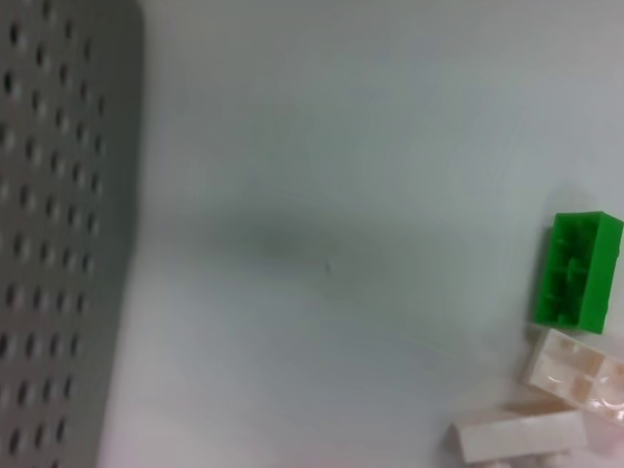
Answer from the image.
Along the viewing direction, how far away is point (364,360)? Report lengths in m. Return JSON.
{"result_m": 0.194}
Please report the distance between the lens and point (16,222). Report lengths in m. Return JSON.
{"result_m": 0.137}
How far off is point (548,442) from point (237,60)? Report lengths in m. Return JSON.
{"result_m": 0.141}
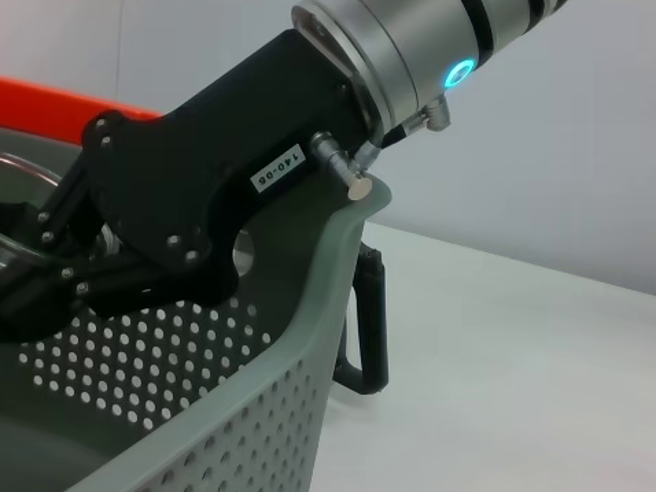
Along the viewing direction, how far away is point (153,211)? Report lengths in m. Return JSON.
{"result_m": 0.281}
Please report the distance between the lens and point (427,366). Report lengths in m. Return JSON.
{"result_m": 0.607}
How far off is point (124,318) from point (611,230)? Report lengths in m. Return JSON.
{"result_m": 0.594}
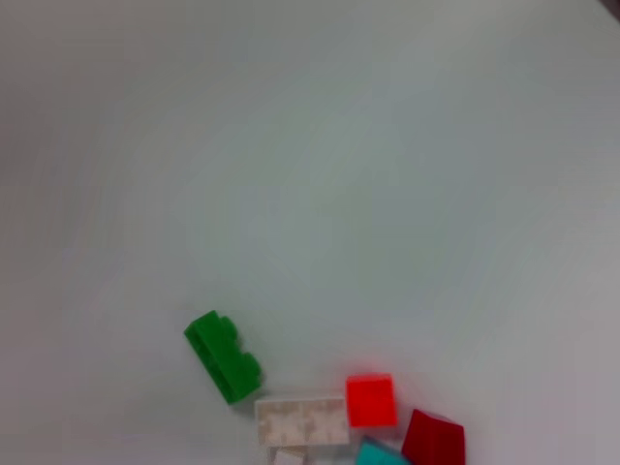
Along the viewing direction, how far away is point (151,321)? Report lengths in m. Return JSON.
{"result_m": 0.221}
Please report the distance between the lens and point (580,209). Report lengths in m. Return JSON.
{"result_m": 0.203}
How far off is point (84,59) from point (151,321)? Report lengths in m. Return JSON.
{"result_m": 0.103}
